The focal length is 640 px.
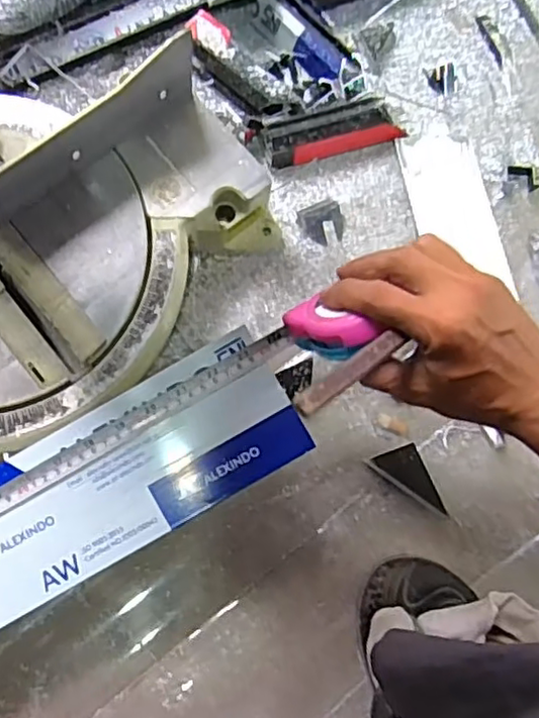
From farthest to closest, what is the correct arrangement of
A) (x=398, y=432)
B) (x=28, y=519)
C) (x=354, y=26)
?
1. (x=354, y=26)
2. (x=398, y=432)
3. (x=28, y=519)

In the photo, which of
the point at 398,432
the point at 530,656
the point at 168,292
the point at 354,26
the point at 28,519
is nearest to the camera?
the point at 530,656

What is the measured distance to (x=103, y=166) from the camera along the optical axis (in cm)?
53.3

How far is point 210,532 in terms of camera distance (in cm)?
54.1

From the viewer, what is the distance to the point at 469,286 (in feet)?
1.261

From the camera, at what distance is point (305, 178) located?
0.636 m

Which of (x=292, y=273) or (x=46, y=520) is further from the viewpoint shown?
(x=292, y=273)

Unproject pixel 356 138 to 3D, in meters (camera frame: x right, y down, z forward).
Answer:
(0.078, -0.207, 0.626)

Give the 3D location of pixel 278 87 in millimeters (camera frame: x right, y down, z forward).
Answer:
(5, -254, 612)

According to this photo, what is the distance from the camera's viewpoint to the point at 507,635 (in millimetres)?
536

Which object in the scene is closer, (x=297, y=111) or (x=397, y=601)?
(x=397, y=601)

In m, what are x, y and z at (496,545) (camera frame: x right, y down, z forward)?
(0.191, 0.161, 0.583)

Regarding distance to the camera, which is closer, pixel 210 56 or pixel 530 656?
pixel 530 656

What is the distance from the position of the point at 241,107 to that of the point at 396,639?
1.594 ft

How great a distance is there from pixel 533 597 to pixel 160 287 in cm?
40.8

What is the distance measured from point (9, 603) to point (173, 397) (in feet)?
0.609

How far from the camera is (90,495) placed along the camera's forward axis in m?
0.444

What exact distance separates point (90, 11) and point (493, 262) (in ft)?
1.510

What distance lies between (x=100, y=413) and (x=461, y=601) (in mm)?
332

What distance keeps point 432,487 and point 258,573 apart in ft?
0.540

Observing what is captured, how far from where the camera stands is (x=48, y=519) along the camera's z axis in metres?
0.439

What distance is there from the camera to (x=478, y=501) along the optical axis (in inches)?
23.26

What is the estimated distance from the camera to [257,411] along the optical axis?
460 millimetres
